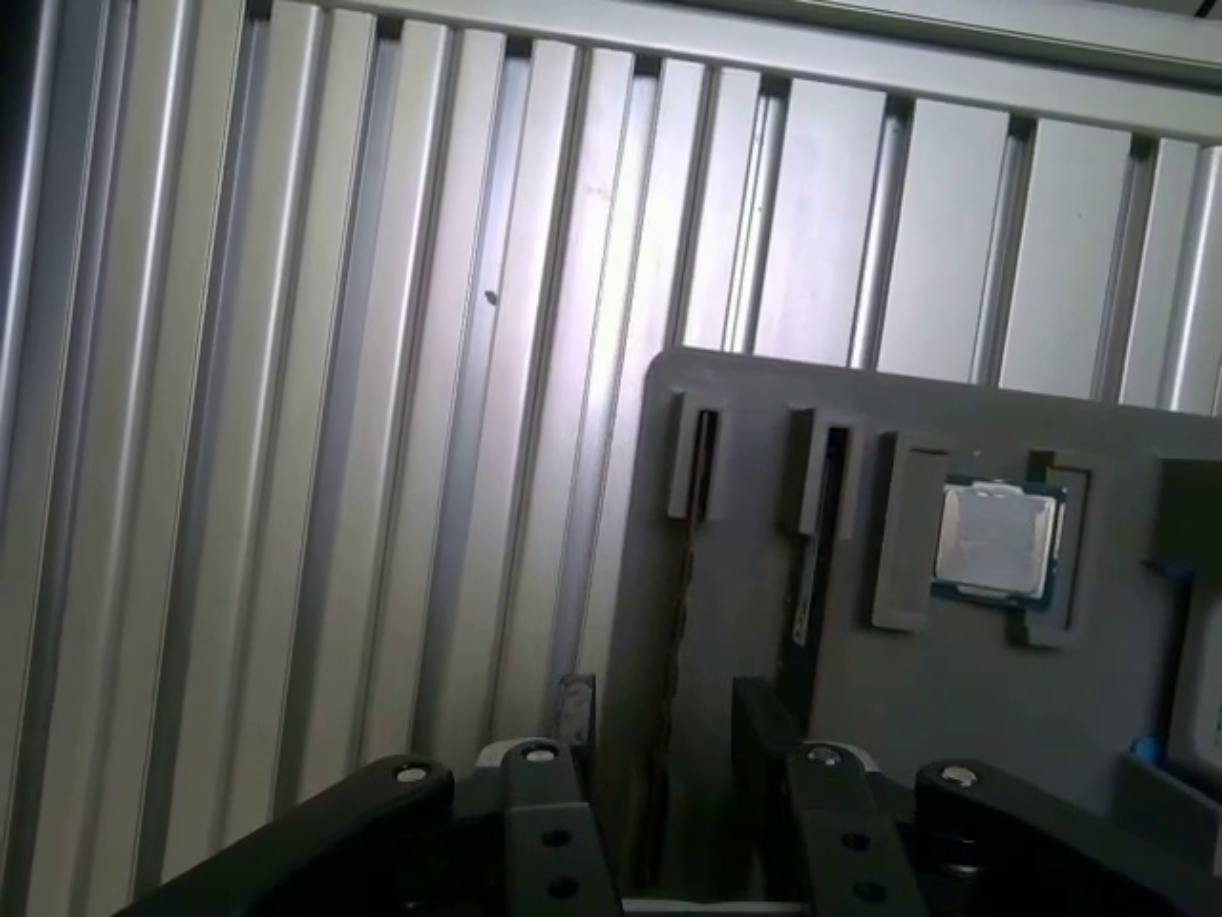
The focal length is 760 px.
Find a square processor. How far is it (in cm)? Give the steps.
Location: (999, 535)
Opposite edges: (991, 605), (1005, 481)
Apparent span = sqrt((1005 - 991)^2 + (605 - 481)^2) = 125 px
Physical span ≈ 3.7 cm
Distance = focal length * physical span / apparent span = 760 * 3.7 / 125 = 22.5 cm
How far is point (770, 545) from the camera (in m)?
0.226
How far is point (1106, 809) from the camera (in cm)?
23.0
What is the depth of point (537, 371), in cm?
23.1
